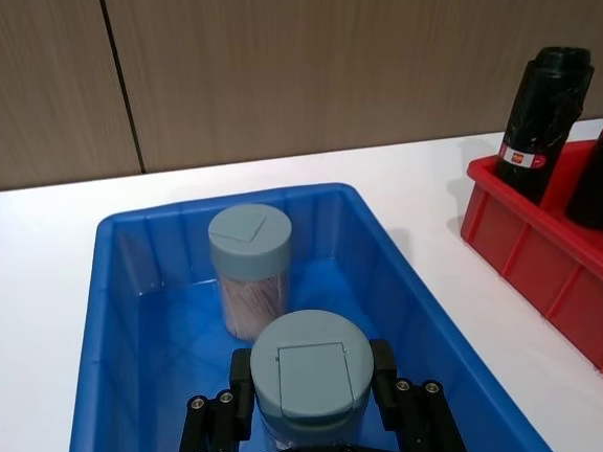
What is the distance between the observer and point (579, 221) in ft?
1.276

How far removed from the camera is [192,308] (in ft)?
0.943

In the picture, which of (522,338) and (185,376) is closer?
(185,376)

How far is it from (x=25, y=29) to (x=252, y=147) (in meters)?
0.232

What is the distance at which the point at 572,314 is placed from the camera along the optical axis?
27.9 centimetres

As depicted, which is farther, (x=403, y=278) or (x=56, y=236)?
(x=56, y=236)

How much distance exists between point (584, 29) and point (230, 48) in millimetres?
441

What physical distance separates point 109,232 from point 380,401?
18.1 centimetres

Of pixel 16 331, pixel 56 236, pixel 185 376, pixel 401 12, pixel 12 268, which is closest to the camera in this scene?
pixel 185 376

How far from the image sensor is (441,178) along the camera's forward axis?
46.4 cm

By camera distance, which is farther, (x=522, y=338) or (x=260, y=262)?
(x=522, y=338)

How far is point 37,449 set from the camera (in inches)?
8.49

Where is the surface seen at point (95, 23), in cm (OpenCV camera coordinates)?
(-17.9, -17.6, 35.2)

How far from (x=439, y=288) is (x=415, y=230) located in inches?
2.93

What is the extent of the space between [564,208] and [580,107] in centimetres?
15.9

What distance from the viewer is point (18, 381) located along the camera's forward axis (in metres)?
0.246

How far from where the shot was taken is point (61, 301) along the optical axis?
0.975ft

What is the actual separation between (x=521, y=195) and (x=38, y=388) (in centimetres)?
34.6

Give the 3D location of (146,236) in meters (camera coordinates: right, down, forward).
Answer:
(-0.102, 0.007, 0.269)

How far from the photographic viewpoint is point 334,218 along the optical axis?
12.31 inches

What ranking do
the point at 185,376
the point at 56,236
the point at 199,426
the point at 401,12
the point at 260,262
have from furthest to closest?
the point at 401,12 > the point at 56,236 > the point at 185,376 > the point at 260,262 > the point at 199,426

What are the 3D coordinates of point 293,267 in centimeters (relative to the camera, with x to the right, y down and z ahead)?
(-0.6, 3.3, 32.6)

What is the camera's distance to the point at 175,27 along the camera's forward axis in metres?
0.374
